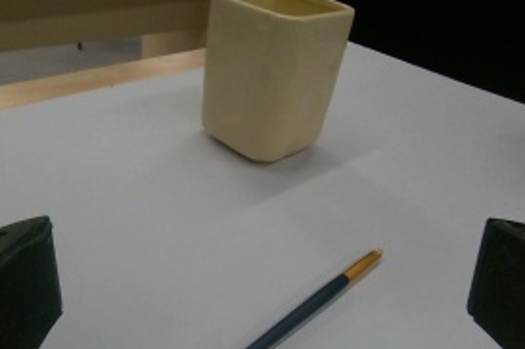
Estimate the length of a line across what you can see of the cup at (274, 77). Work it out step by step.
Actual size ≈ 9.7 cm
Endpoints: (206, 72), (334, 82)
Size in the image = sqrt((334 - 206)^2 + (82 - 72)^2) = 128 px
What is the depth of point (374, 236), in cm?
28.0
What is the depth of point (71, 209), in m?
0.268
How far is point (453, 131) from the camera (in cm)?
42.2
